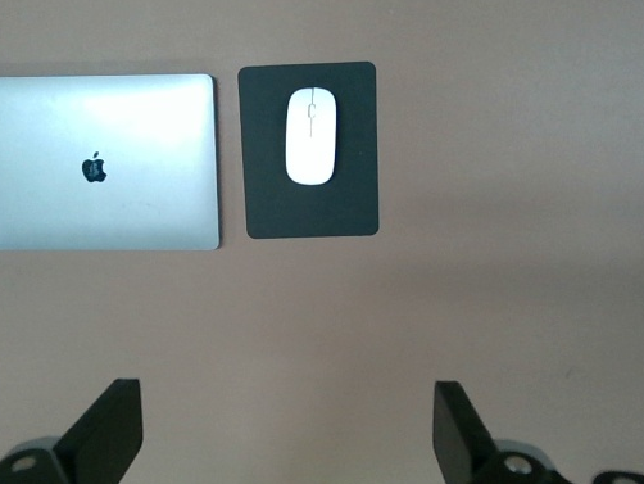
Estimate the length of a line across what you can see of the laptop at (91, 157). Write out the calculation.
True span ≈ 21.2 cm
Edge pixels: (90, 76), (93, 249)
Apparent span = √((93 − 90)² + (249 − 76)²) = 173 px
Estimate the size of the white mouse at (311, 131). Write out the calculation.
True span ≈ 11.3 cm
Edge pixels: (311, 87), (311, 184)
Apparent span = 184 − 87 = 97 px
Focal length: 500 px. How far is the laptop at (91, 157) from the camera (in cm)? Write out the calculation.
Distance from the camera = focal length × true span / apparent span = 500 × 21.2 / 173 = 61.3 cm
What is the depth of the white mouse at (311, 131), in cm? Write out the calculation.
Distance from the camera = focal length × true span / apparent span = 500 × 11.3 / 97 = 58.2 cm
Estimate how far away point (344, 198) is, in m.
0.61
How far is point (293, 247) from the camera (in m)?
0.63
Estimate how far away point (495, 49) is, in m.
0.58
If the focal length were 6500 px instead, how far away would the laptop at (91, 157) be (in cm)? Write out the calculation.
Distance from the camera = focal length × true span / apparent span = 6500 × 21.2 / 173 = 796.5 cm
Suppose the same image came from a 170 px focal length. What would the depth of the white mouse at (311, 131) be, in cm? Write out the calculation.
Distance from the camera = focal length × true span / apparent span = 170 × 11.3 / 97 = 19.8 cm
